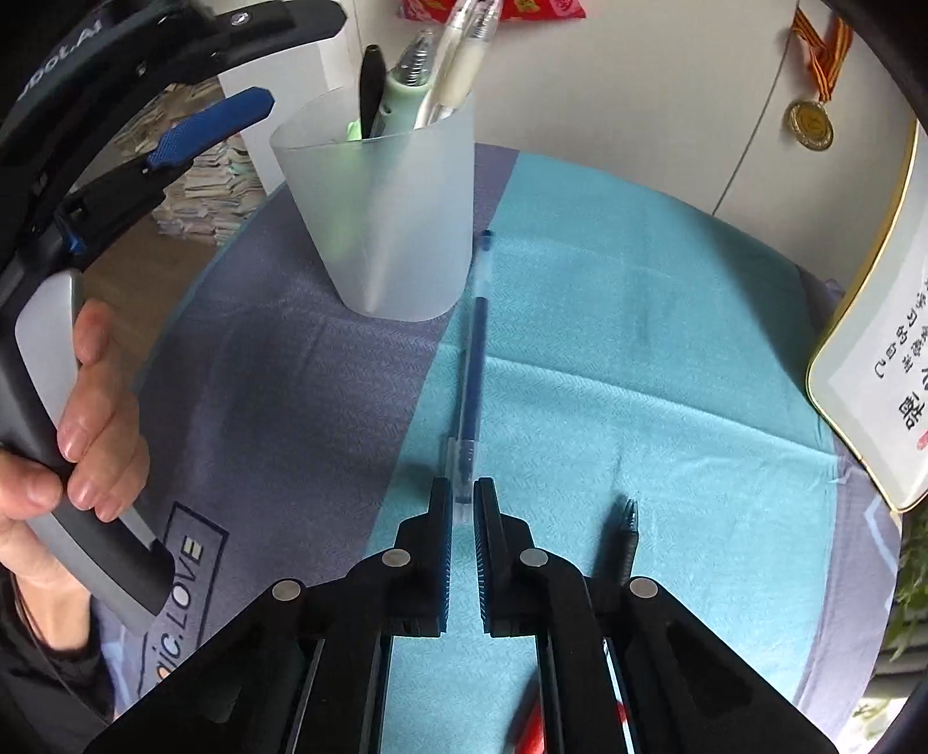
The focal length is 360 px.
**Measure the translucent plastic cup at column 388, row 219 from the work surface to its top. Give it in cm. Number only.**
9.1

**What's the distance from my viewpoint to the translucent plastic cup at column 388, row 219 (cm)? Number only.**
11.2

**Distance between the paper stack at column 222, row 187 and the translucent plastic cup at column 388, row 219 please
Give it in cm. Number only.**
92.9

